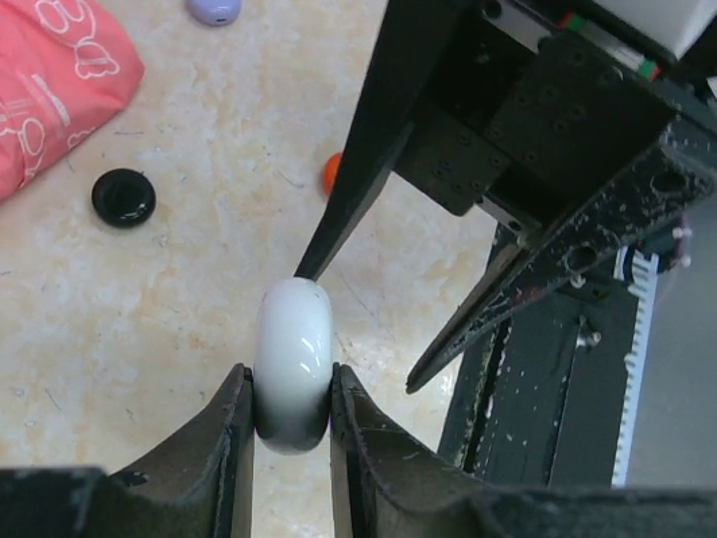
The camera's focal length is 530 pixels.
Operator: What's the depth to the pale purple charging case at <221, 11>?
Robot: 48 centimetres
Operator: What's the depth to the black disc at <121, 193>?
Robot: 41 centimetres
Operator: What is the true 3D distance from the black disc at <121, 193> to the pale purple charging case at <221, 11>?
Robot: 21 centimetres
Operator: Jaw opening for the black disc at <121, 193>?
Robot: 5 centimetres
